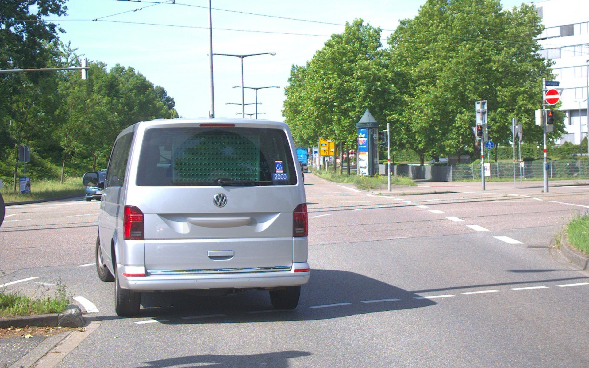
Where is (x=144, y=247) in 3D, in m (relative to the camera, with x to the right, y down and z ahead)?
(-1.33, 0.60, 9.47)

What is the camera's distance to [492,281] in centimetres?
1347

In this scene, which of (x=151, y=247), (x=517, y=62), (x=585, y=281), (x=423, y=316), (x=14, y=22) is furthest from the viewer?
(x=517, y=62)

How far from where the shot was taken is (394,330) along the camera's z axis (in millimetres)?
9668

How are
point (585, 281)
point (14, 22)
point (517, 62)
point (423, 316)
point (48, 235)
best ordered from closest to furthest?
point (423, 316), point (585, 281), point (48, 235), point (14, 22), point (517, 62)

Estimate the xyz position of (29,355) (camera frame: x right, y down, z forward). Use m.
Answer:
(-2.11, 1.40, 8.44)

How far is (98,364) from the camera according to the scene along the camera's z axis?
807 centimetres

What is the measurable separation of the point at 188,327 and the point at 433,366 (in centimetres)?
278

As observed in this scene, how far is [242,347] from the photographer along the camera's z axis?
8819mm

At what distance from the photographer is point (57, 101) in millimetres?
69048

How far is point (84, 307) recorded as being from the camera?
1127 centimetres

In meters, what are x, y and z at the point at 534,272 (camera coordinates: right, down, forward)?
(3.30, 1.25, 14.30)

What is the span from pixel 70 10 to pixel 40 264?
150 feet

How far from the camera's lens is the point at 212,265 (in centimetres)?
953

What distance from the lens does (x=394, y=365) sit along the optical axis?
8.03 meters

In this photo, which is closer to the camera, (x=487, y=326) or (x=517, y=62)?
(x=487, y=326)

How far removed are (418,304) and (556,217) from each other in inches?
581

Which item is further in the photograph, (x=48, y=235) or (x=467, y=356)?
(x=48, y=235)

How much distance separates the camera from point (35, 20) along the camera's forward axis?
60154mm

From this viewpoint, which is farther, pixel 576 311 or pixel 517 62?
pixel 517 62

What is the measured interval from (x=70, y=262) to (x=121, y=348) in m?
8.37

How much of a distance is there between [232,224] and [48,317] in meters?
1.90

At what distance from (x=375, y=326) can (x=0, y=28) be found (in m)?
56.0
